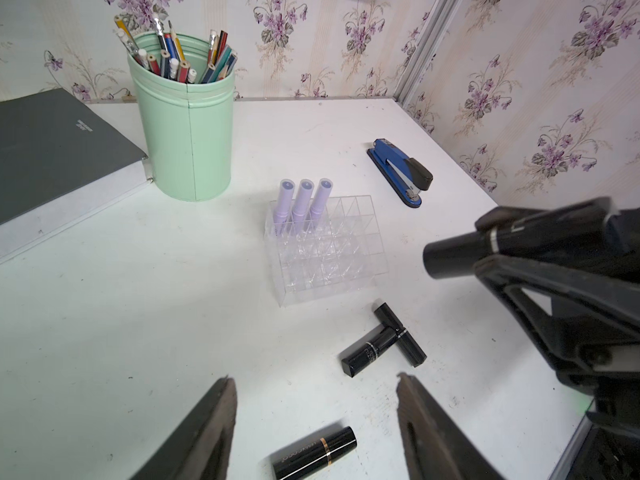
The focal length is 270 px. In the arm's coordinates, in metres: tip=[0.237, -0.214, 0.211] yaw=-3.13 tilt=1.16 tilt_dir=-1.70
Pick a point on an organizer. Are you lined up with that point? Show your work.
Organizer: pixel (327, 255)
Where the gripper would land, going straight down: (249, 434)
Offset right in the image: about 0.079 m
Offset up in the image: about 0.201 m
Image right, in the arm's axes = (cos(yaw), sin(yaw)) = (cos(-3.13), sin(-3.13)) = (-1.000, -0.012)
Image up, in the arm's axes = (-sin(yaw), cos(yaw)) = (0.012, -1.000)
Move = offset right * image right + offset up * image up = 0.079 * (-1.000, -0.012) + 0.201 * (0.012, -1.000) = (-0.077, -0.202) m
Target = tip + move = (0.237, -0.214) + (-0.077, -0.202) = (0.160, -0.416) m
Distance to move = sqrt((-0.077)^2 + (-0.202)^2) = 0.216 m
Lined up (within 0.02 m)? 0.216 >= 0.02, so no
